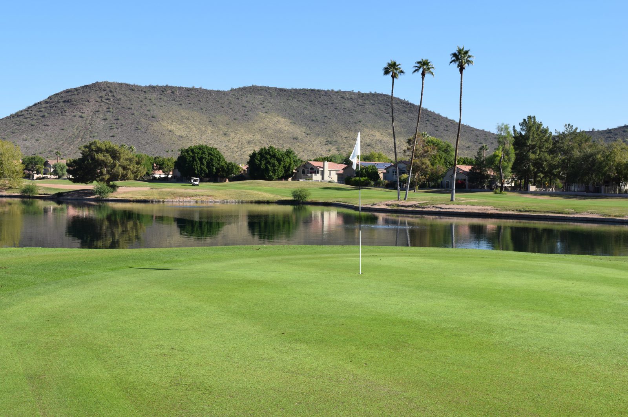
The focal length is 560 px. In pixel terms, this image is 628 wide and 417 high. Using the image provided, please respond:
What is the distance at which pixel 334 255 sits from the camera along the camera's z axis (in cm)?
2408

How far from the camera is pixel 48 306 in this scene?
1175 cm

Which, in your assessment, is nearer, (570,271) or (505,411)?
(505,411)

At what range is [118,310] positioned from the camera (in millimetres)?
11312

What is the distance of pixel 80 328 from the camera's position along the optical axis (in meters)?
9.89

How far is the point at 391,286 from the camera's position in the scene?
14.2 meters

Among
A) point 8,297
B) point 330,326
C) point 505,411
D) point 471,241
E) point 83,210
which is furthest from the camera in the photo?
point 83,210

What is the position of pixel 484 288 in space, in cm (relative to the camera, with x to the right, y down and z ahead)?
(428, 200, 1415)

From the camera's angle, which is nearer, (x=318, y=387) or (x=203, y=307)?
(x=318, y=387)

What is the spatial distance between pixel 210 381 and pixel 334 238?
3385 cm

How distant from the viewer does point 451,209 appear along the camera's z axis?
71.9 m

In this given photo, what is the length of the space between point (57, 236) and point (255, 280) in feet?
103

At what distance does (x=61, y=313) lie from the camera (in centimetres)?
1107

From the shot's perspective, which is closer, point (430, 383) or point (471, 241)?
point (430, 383)

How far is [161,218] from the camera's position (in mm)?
60188

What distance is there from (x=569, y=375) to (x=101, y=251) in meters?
22.4

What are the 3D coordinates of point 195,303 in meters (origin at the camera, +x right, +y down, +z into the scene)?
(-2.54, 2.04, 12.09)

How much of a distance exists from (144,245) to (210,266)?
1900 cm

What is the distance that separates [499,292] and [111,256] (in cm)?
1630

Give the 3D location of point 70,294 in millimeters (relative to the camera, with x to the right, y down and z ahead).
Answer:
(-5718, 2026, 13258)

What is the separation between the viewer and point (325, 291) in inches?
525

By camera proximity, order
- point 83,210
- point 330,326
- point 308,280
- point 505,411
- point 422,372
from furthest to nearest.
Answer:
point 83,210 → point 308,280 → point 330,326 → point 422,372 → point 505,411

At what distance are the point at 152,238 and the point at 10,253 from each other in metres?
15.9
